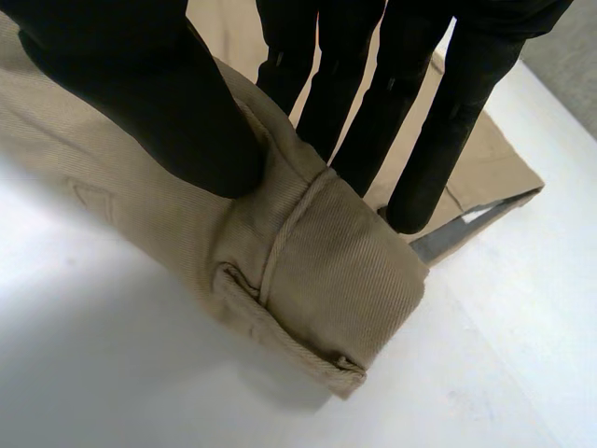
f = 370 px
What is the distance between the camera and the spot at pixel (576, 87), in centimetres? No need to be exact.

In this image, the depth of the spot at pixel (576, 87) is roughly 58 centimetres.

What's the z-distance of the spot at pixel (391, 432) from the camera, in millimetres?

In camera coordinates, the spot at pixel (391, 432) has a depth of 162 millimetres.

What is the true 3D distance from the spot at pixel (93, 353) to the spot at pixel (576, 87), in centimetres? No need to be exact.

From the spot at pixel (93, 353) to the spot at pixel (576, 87) it is 73 centimetres.

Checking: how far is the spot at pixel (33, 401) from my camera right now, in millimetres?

The range from the camera to the spot at pixel (33, 401) is 118 millimetres.

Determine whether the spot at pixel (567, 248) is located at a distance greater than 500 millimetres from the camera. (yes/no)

No.

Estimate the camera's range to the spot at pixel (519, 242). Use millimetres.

The spot at pixel (519, 242) sits 290 millimetres from the camera.

